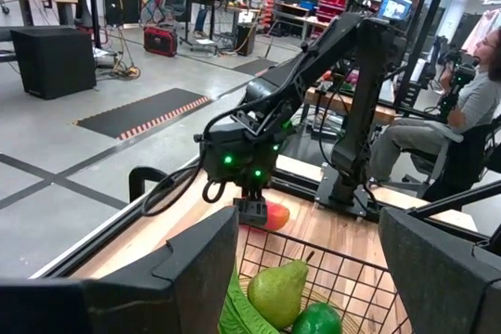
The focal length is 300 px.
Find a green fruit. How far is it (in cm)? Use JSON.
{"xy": [324, 314], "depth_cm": 40.4}
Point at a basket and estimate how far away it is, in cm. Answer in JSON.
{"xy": [356, 296], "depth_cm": 51.6}
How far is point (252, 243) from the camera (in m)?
0.58
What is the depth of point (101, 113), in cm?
273.9
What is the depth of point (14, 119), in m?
2.37
